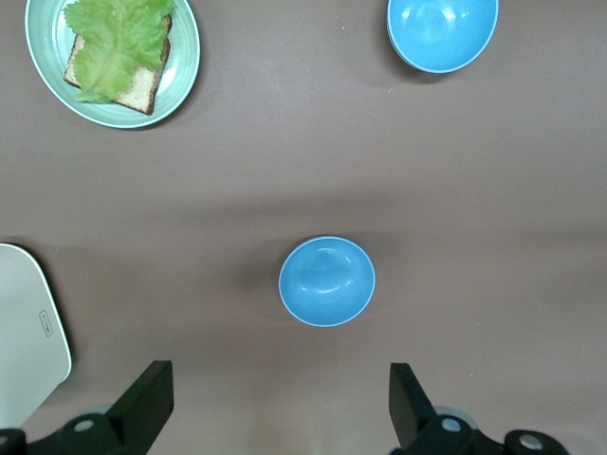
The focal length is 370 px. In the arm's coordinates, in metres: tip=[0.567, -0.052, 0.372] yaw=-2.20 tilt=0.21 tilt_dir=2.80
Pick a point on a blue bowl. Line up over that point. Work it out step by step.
Blue bowl: at (327, 275)
Spot straight below the gripper: (282, 199)
Gap right in the image ≈ 0.063 m
Gap up in the image ≈ -0.116 m
Image right, in the arm's axes = (cos(yaw), sin(yaw)) = (cos(-2.20), sin(-2.20)) = (-0.589, -0.808)
Image up, in the arm's axes = (-sin(yaw), cos(yaw)) = (0.808, -0.589)
Move = gap right × image right + gap up × image up = 0.063 × (-0.589, -0.808) + (-0.116) × (0.808, -0.589) = (-0.131, 0.017) m
Goal = tip + move = (0.567, -0.052) + (-0.131, 0.017) = (0.436, -0.035) m
Length of the move = √((-0.131)² + 0.017²) = 0.132 m
Lined up to begin with (within 0.02 m)? 0.132 ≥ 0.02, so no
